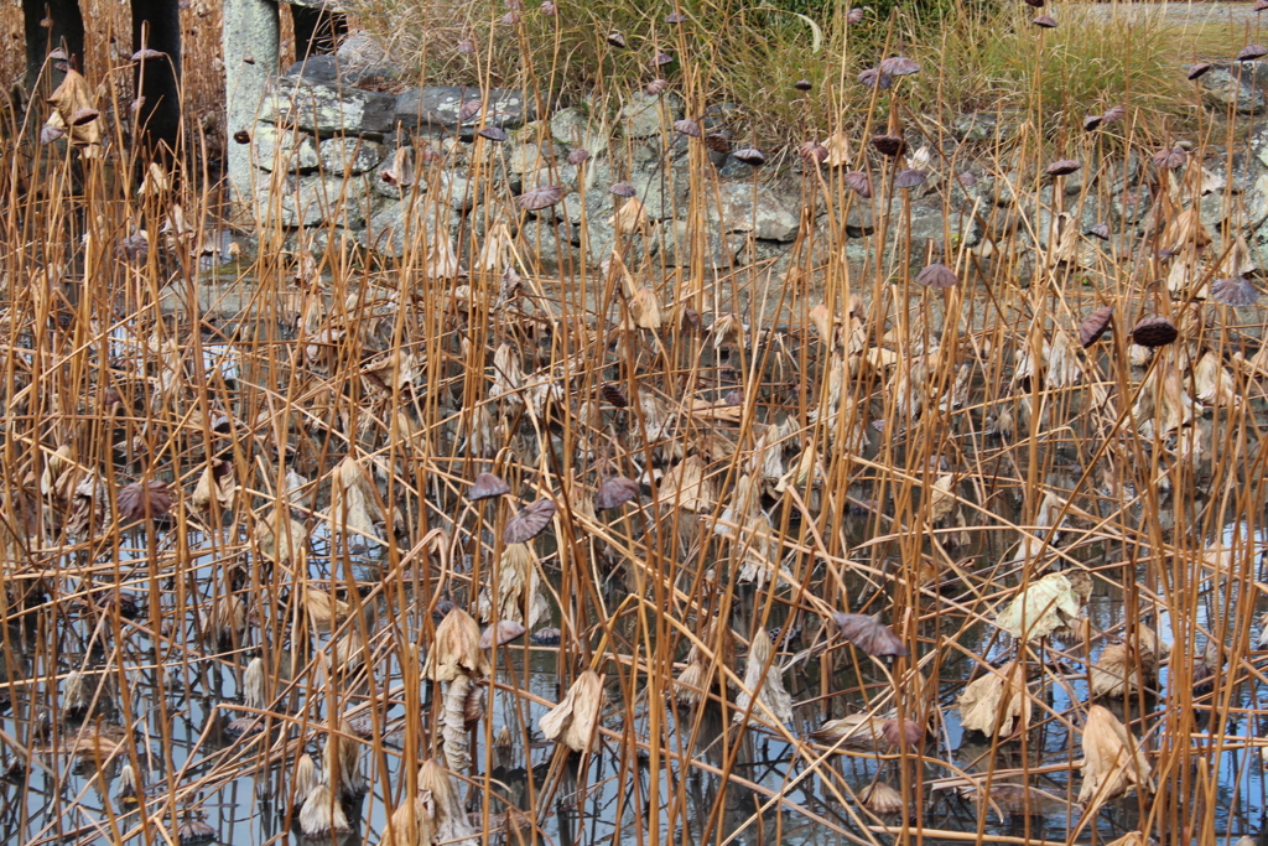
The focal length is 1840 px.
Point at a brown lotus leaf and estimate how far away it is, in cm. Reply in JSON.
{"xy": [1111, 758], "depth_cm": 251.1}
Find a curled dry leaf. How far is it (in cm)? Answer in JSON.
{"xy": [1046, 605], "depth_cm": 257.9}
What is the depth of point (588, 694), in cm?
256.2
